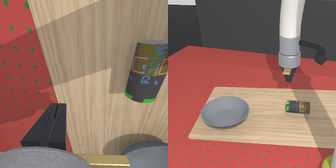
> Give the depth of the bowl @ (153,158) relative to the camera. (in centimetres)
22.1cm
> nearer the camera? the surface at (101,101) or the surface at (126,143)
the surface at (101,101)
> What is the distance between the camera and the battery @ (150,69)? (in centimetres)
9.9cm
